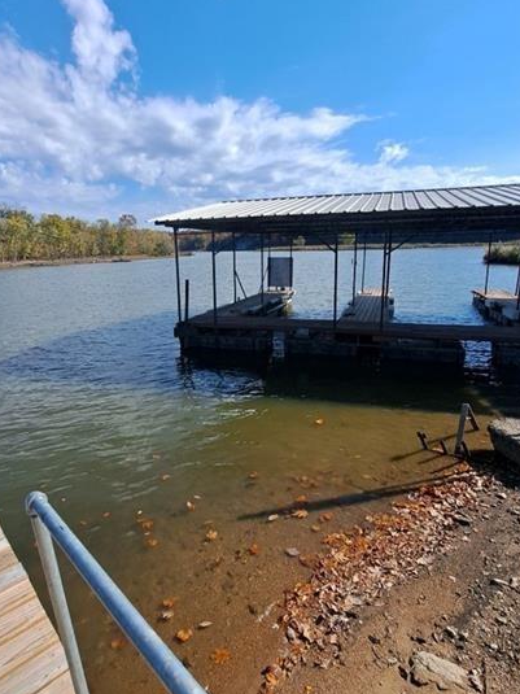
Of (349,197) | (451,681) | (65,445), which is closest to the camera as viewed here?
(451,681)

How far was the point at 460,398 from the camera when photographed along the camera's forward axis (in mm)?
9576

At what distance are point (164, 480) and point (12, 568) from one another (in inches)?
126

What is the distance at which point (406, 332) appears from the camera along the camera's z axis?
1194 centimetres

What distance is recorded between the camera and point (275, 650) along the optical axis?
139 inches

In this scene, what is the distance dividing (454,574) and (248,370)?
8.63 m

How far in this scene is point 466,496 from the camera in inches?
212

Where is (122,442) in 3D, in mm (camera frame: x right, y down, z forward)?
(-2444, 1688, 7642)

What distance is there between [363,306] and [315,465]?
10846 mm

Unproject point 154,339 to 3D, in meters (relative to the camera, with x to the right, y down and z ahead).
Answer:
(-3.93, -0.32, 15.87)

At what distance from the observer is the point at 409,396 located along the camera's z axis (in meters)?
9.77

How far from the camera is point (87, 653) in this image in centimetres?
369

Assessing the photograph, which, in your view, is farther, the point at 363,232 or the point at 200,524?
the point at 363,232

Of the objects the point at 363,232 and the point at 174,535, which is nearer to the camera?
the point at 174,535

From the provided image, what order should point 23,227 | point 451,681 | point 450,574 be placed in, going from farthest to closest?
point 23,227
point 450,574
point 451,681

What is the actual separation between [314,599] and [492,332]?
9.85 m

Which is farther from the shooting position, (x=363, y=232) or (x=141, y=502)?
(x=363, y=232)

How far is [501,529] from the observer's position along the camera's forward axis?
4.63 metres

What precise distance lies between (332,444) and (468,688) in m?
4.41

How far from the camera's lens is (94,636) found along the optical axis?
12.6 feet

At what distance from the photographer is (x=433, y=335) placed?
1171cm

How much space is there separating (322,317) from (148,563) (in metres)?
14.4

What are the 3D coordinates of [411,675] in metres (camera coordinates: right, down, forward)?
(1.05, 2.27, 3.09)
